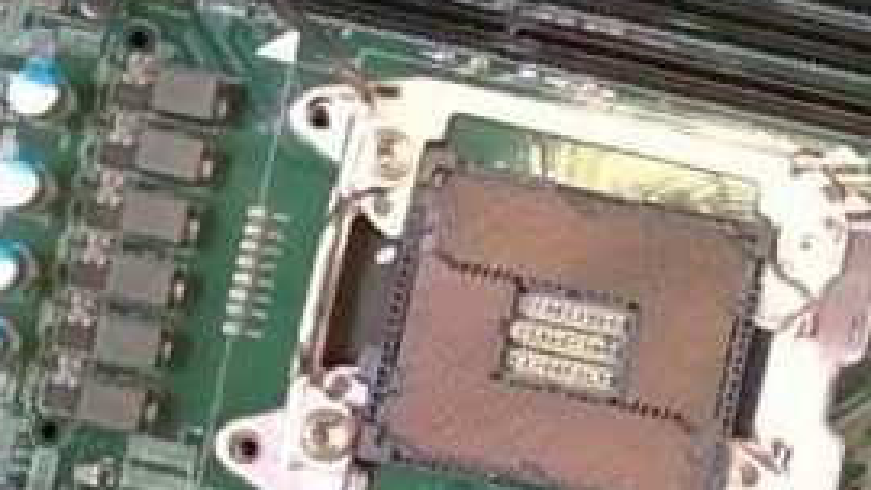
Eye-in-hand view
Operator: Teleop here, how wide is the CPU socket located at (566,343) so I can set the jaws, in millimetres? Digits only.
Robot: 58
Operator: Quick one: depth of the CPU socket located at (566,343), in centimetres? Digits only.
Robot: 21.0
